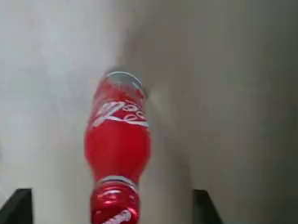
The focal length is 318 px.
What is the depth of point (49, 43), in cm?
32.3
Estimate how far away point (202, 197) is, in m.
0.132
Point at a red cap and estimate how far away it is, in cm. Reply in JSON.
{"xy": [115, 209], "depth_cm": 17.4}
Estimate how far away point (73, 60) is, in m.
0.329
